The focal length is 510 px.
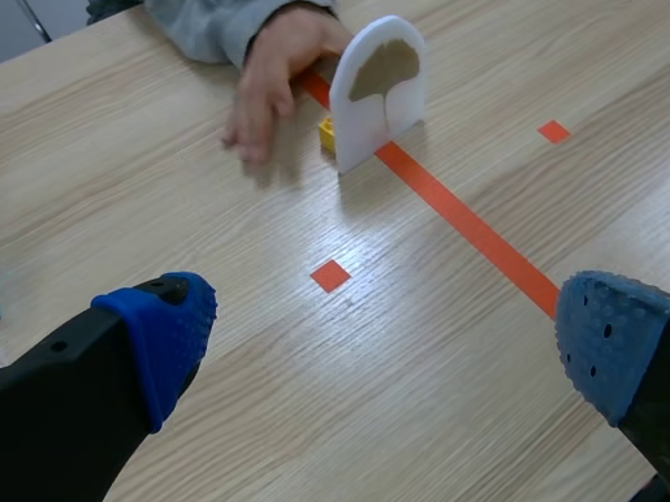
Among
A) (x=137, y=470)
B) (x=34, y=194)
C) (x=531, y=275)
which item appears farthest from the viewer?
(x=34, y=194)

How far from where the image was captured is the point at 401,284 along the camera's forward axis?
13.28 inches

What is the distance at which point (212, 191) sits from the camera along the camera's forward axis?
0.391m

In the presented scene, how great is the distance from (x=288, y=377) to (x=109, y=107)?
0.298m

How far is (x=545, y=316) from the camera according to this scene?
0.317 meters

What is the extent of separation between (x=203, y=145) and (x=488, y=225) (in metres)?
0.232

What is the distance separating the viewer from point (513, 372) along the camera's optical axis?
0.300 metres

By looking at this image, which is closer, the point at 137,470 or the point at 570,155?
the point at 137,470

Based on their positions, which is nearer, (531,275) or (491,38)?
(531,275)

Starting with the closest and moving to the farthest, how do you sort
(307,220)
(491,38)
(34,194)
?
(307,220)
(34,194)
(491,38)

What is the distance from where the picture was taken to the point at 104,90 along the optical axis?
1.519ft

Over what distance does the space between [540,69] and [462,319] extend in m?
0.250

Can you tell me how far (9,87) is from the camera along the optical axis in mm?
474

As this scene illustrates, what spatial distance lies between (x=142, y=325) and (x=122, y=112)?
0.404 meters

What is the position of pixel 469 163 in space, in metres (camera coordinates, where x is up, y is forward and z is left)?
(0.066, 0.389, -0.102)

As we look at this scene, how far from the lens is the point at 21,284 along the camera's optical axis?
35.9cm

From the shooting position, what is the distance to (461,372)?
0.993 ft

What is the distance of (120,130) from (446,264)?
292 mm

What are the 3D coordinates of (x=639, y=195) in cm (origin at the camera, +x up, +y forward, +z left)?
(4.0, 36.2, -21.8)

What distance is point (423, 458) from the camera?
278mm

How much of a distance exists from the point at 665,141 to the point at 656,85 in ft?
0.208

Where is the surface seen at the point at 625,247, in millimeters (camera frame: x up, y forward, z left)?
(2, 340, -196)

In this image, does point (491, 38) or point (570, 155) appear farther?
point (491, 38)
